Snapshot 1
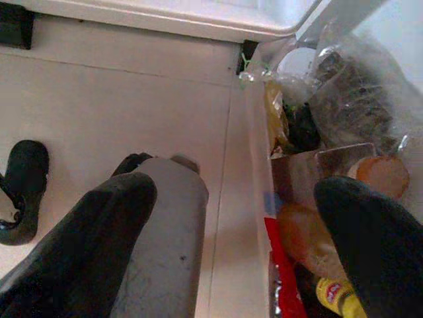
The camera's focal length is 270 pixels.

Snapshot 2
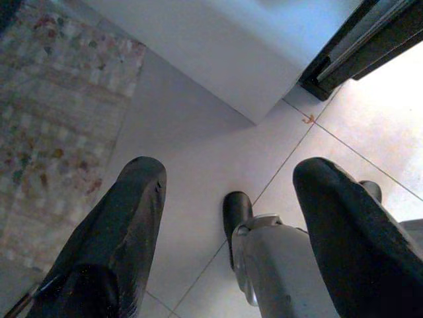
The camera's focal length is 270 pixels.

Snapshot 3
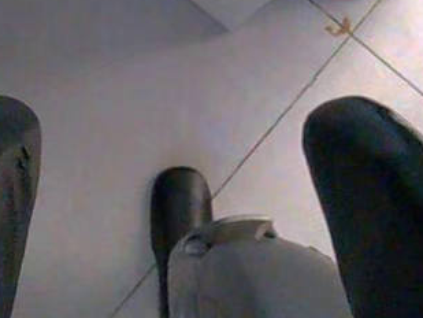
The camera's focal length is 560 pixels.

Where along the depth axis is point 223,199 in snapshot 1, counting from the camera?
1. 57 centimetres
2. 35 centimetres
1.
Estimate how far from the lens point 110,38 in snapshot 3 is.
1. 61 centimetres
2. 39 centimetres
1.
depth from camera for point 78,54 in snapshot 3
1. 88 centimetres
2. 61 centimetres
2.
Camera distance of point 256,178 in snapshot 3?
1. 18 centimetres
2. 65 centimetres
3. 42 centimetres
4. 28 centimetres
2.
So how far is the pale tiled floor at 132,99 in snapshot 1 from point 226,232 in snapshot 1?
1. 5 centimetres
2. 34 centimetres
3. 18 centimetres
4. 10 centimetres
2.
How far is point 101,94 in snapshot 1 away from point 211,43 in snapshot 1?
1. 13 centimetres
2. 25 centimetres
2.
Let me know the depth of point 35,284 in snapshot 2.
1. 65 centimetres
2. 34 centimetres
1.
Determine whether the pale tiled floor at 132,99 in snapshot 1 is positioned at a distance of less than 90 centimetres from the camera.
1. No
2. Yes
2.
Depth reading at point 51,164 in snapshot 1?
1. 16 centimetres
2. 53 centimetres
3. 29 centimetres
2.
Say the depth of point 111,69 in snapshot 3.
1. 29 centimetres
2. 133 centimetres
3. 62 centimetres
3.
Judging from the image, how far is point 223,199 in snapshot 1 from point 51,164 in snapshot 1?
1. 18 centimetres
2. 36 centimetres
2.
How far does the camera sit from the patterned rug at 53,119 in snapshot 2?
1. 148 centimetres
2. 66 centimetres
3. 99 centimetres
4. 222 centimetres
2.
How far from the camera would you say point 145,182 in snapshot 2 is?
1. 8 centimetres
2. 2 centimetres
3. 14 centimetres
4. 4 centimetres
1.
